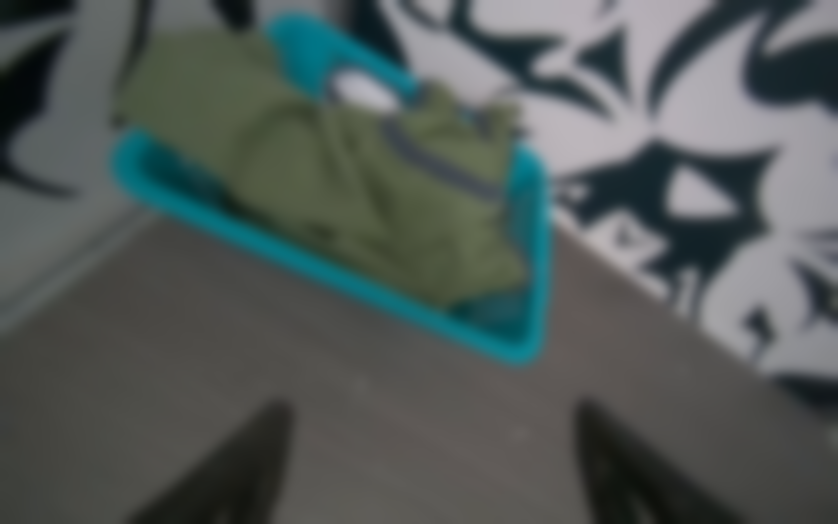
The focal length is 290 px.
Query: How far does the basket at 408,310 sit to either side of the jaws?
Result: Approximately 0.4 inches left.
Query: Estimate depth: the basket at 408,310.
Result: Looks like 9.0 inches.
